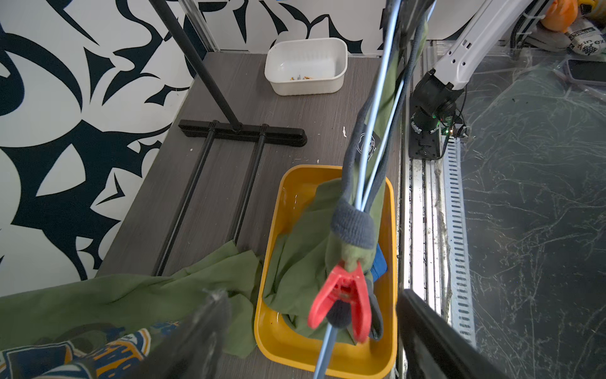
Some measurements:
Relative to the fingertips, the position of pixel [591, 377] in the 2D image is lower.
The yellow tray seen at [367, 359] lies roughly 39 centimeters from the fingertips.
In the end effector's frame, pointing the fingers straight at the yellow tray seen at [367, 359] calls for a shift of 10 centimeters right and 35 centimeters down.
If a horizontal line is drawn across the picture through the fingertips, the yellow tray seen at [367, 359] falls below it.
